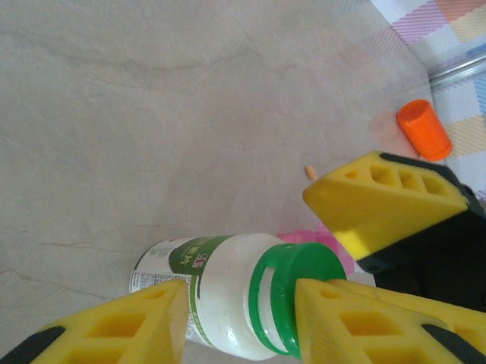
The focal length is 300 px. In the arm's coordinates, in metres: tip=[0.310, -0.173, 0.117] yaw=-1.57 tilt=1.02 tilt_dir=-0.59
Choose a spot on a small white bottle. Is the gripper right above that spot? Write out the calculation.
Small white bottle: pixel (229, 291)
Going straight down, the gripper lands at: (117, 291)
Gap right in the image ≈ 0.012 m
Gap up in the image ≈ 0.001 m
Image right, in the arm's axes = (cos(yaw), sin(yaw)) = (cos(-1.57), sin(-1.57)) = (0.001, -1.000)
Image up, in the arm's axes = (-sin(yaw), cos(yaw)) = (1.000, 0.001)
Move = gap right · image right + gap up · image up = 0.012 · (0.001, -1.000) + 0.001 · (1.000, 0.001) = (0.001, -0.012) m
Goal = tip + move = (0.310, -0.173) + (0.001, -0.012) = (0.311, -0.185) m
Length of the move = √(0.001² + (-0.012)²) = 0.012 m
Lined up (within 0.02 m)? 0.012 < 0.02, so yes
